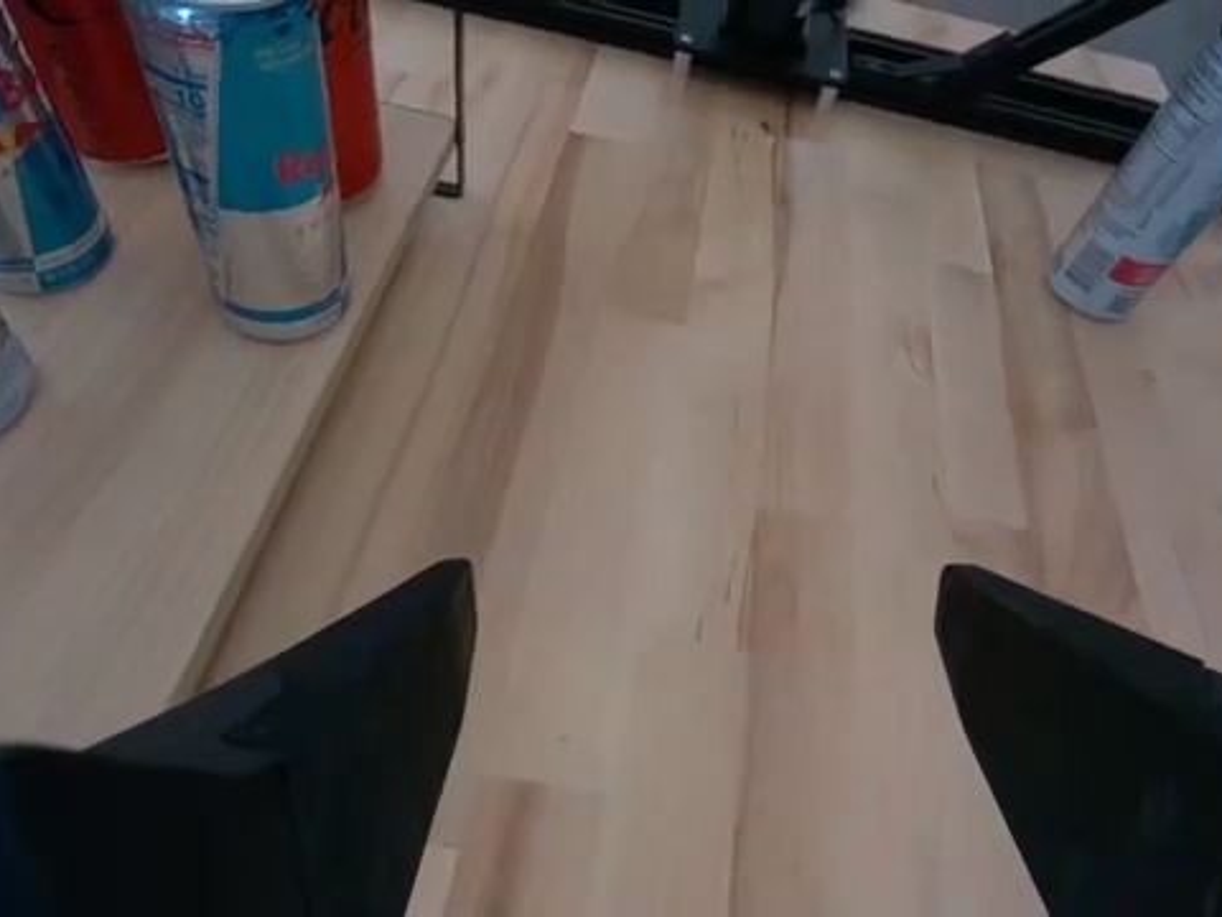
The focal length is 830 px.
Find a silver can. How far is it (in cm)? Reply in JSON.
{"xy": [230, 52], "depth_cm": 23.6}
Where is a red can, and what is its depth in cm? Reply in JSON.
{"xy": [100, 90], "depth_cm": 33.8}
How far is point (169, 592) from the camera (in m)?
0.263
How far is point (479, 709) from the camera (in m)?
0.302
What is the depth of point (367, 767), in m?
0.070
